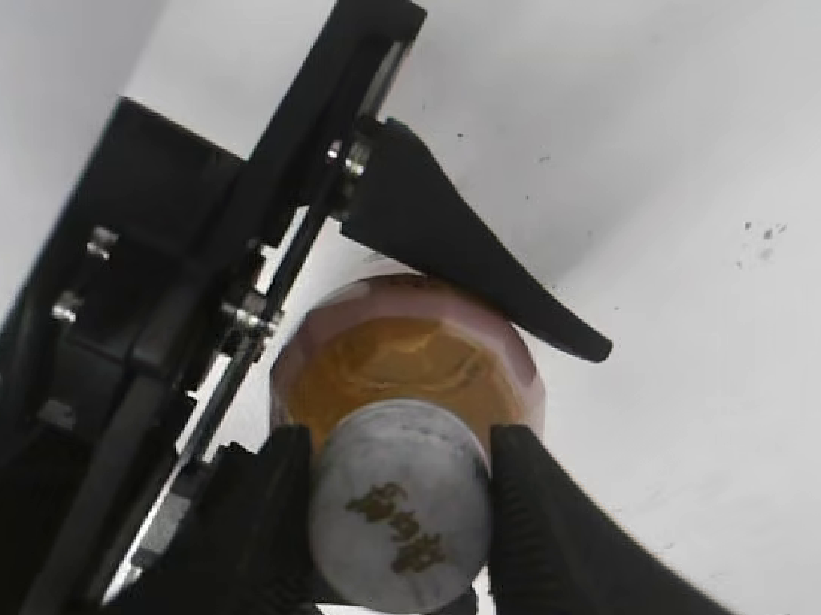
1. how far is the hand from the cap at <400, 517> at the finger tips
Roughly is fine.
16 mm
